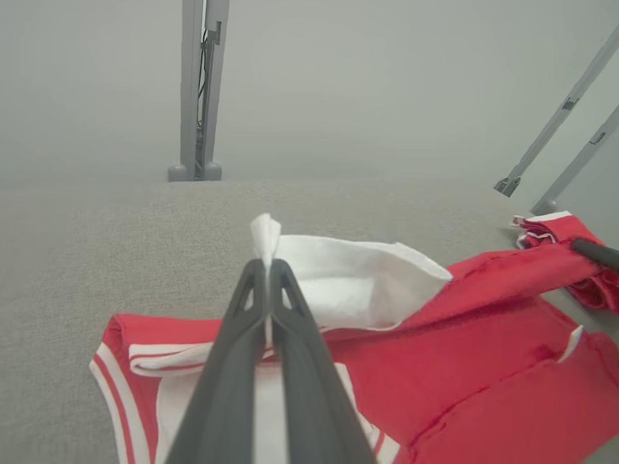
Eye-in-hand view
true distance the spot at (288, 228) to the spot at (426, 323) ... 16 cm
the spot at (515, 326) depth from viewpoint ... 32 cm
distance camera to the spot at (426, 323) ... 29 cm
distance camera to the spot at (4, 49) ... 41 cm
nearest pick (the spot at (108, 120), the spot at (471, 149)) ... the spot at (108, 120)
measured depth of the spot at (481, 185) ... 65 cm
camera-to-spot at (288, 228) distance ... 35 cm
